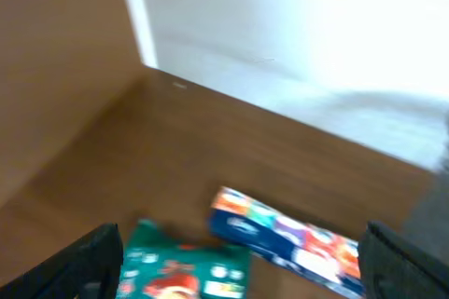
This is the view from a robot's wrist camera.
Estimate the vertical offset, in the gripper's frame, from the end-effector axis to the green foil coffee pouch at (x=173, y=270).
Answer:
30.2 centimeters down.
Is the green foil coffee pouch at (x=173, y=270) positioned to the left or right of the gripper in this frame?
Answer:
left
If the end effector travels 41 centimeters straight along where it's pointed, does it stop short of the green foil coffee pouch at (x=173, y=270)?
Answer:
No.
